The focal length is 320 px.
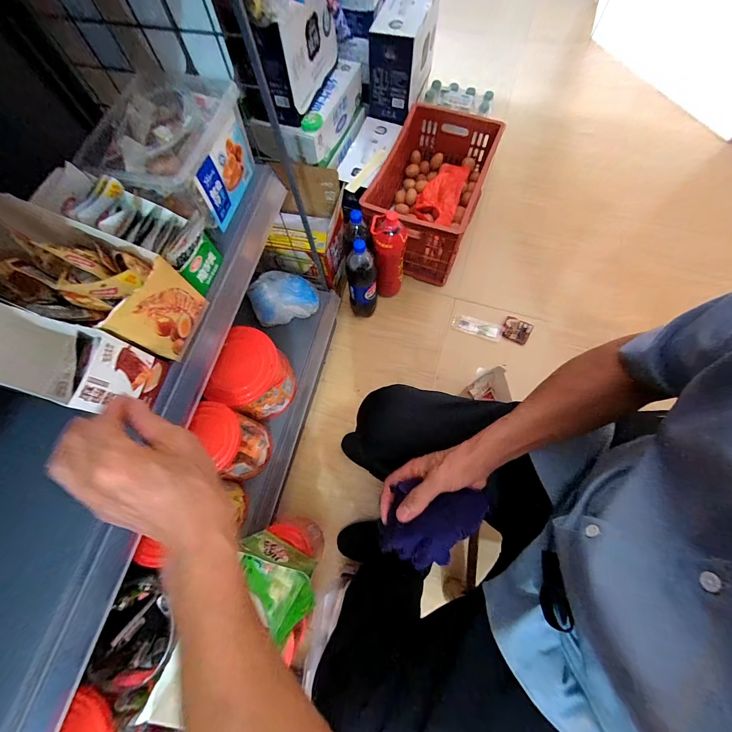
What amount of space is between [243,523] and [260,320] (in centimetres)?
48.9

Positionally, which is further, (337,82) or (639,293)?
(639,293)

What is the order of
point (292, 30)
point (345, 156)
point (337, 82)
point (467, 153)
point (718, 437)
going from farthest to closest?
point (467, 153) → point (345, 156) → point (337, 82) → point (292, 30) → point (718, 437)

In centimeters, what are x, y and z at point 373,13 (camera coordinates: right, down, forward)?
(1.7, -83.3, 75.3)

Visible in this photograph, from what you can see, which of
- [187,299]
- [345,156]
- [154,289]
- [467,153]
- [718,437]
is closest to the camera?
[718,437]

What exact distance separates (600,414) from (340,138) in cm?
98.3

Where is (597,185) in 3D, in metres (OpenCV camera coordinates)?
(0.806, -0.626, 1.107)

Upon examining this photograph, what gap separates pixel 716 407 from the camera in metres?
0.23

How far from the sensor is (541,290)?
1.08 m

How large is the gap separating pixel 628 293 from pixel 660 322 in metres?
0.13

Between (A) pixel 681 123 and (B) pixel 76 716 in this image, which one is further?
(A) pixel 681 123

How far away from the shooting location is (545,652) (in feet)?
1.15

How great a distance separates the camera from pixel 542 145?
1.14 meters

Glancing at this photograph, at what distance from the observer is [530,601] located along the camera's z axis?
0.36 m

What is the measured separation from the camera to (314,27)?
28.55 inches

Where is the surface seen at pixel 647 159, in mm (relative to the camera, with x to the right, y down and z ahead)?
(945, -692, 1069)

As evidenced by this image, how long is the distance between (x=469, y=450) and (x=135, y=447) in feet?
1.05

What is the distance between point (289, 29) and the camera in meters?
0.66

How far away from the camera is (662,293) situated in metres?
1.06

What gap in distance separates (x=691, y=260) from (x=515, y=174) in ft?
2.14

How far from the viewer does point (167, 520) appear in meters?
0.21

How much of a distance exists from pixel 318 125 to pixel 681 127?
1198 mm

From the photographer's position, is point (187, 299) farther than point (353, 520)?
No
